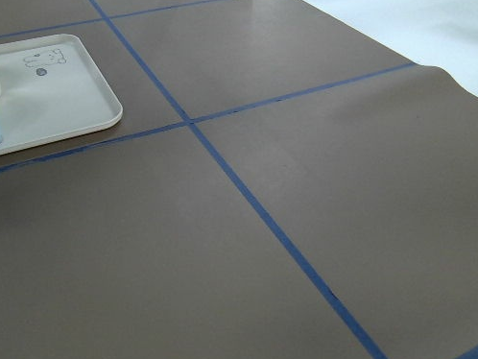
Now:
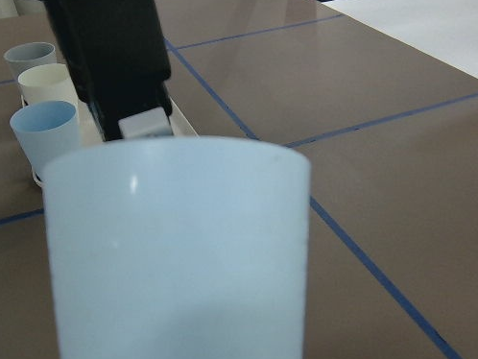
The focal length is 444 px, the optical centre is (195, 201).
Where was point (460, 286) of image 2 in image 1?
[355, 247]
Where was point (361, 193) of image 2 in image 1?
[275, 161]
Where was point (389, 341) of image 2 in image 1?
[284, 298]
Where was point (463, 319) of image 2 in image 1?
[354, 276]
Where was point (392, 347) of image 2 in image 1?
[286, 303]
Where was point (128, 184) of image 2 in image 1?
moved
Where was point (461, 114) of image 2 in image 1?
[378, 87]
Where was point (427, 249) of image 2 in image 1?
[330, 213]
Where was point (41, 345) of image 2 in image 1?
out of view
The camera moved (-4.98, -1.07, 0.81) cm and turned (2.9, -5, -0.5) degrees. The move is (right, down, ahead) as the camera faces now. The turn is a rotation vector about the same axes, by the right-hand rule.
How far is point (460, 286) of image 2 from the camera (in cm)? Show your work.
Match in image 1: (355, 247)
Lens distortion: small
With the camera's turn undone = (355, 247) rotated by (-2.9, 5, 0.5) degrees = (401, 274)
Shift in x = 401 - 460 = -59 px
Pixels from centre = 401 - 195 = 206 px
Depth = (focal length × move right - pixels from centre × move ahead) / shift = (444 × (-4.98) - 206 × 0.81) / (-59) = (-2211.12 - 166.86) / (-59) = -2377.98 / (-59) = 40.3 cm
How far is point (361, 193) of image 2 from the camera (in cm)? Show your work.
Match in image 1: (275, 161)
Lens distortion: small
With the camera's turn undone = (275, 161) rotated by (-2.9, 5, 0.5) degrees = (316, 184)
Shift in x = 316 - 361 = -45 px
Pixels from centre = 316 - 195 = 121 px
Depth = (focal length × move right - pixels from centre × move ahead) / shift = (444 × (-4.98) - 121 × 0.81) / (-45) = (-2211.12 - 98.01) / (-45) = -2309.13 / (-45) = 51.3 cm
